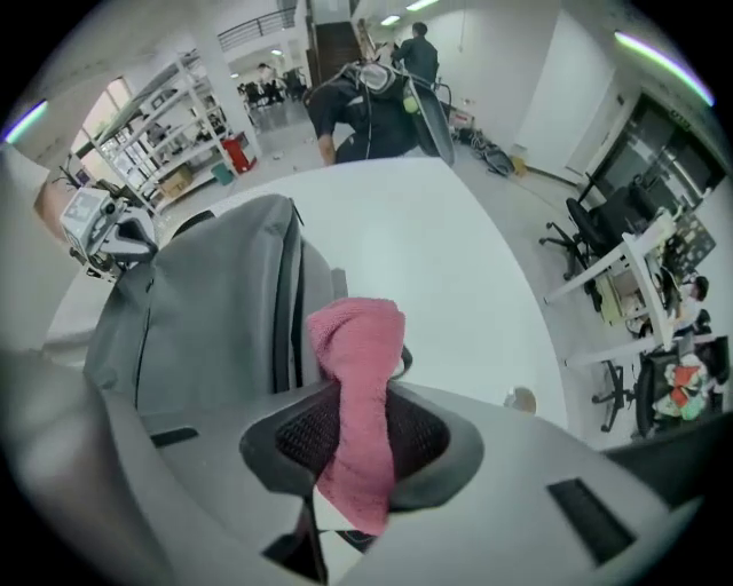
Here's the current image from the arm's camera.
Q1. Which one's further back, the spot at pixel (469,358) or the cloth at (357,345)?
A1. The more distant is the spot at pixel (469,358).

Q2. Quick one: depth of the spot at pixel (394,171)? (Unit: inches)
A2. The spot at pixel (394,171) sits about 12.3 inches away.

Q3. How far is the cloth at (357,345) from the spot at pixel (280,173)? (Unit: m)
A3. roughly 2.465 metres

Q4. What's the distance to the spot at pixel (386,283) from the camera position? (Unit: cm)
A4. 21.7 centimetres.

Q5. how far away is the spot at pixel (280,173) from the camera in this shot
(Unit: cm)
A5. 171.4 centimetres, roughly.

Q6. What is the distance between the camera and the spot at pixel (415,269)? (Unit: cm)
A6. Roughly 22.2 centimetres from the viewpoint.

